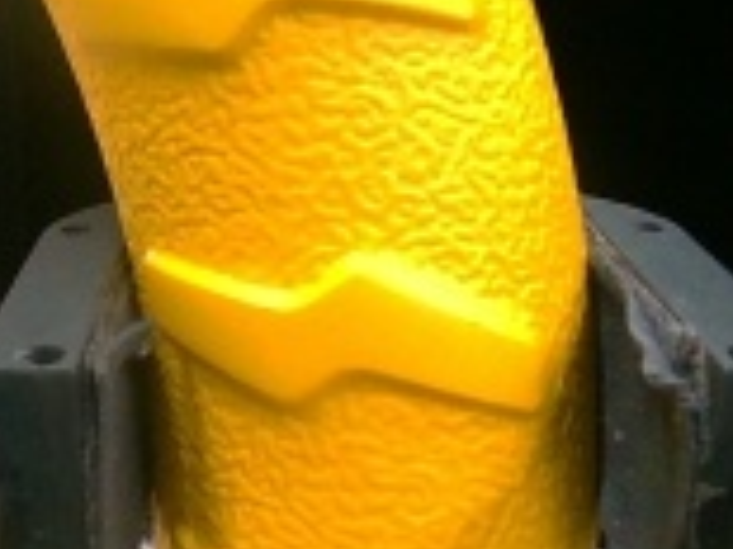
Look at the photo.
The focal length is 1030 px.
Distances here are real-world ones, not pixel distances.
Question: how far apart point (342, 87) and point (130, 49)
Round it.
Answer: About 0.02 m.

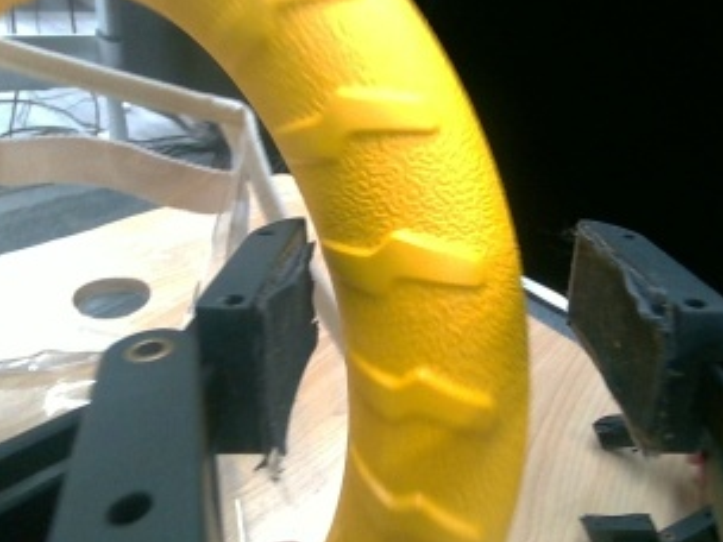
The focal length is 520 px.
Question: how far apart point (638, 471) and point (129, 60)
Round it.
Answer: About 2.06 m.

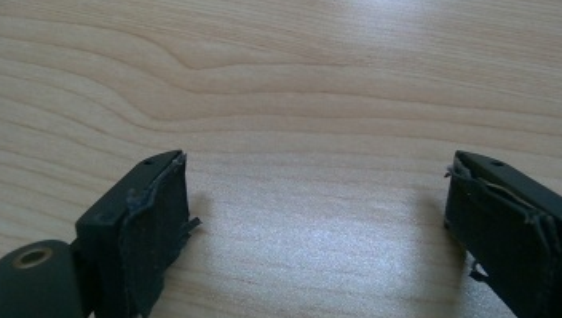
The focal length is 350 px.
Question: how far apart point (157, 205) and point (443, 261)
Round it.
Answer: About 0.10 m.

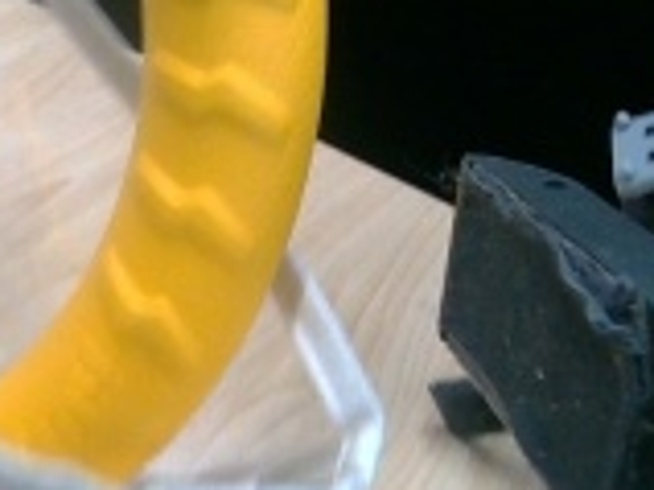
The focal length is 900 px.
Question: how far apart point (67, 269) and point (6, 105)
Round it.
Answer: About 0.14 m.

